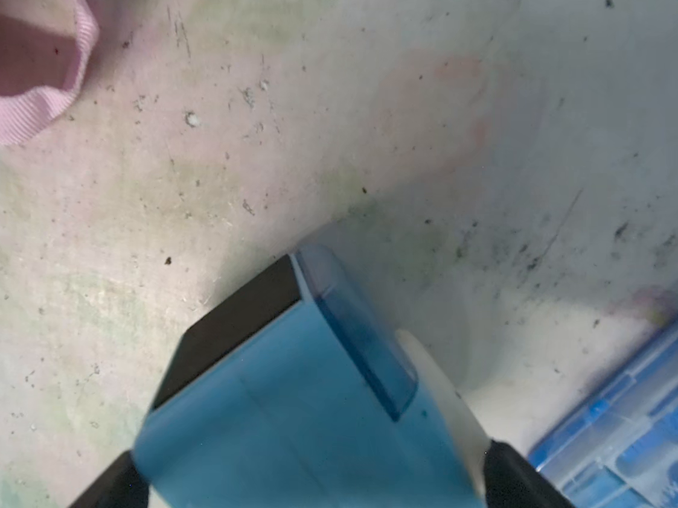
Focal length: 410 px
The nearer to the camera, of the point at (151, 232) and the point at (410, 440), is the point at (410, 440).
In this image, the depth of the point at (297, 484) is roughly 9 centimeters.
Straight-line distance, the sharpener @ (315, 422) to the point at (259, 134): 8 centimeters.
